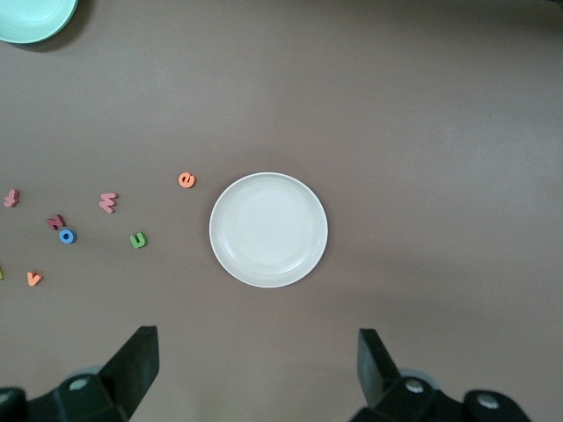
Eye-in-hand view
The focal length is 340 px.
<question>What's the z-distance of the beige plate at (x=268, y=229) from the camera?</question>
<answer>Around 59.1 centimeters.</answer>
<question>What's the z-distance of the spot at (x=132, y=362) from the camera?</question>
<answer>Around 12.4 centimeters.</answer>
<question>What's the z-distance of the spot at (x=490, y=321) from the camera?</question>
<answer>Around 61.6 centimeters.</answer>
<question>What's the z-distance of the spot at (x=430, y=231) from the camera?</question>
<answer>Around 59.2 centimeters.</answer>
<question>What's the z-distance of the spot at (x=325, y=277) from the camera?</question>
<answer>Around 60.9 centimeters.</answer>
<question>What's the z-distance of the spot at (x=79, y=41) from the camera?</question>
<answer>Around 55.4 centimeters.</answer>
